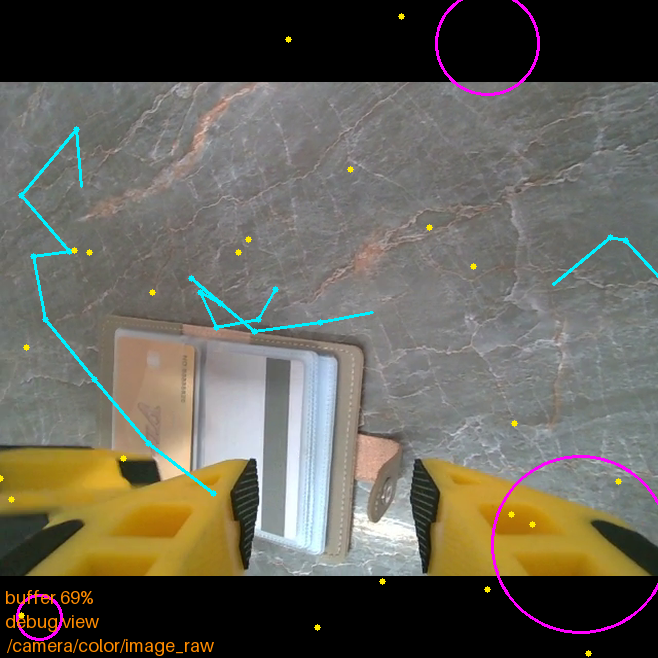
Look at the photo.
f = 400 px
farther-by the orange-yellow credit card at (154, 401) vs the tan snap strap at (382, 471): 46 mm
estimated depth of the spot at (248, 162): 200 mm
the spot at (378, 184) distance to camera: 177 mm
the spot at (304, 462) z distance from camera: 187 mm
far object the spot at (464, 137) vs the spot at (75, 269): The spot at (75, 269)
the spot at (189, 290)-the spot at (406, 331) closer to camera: The spot at (406, 331)
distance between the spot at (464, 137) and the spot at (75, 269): 234 mm
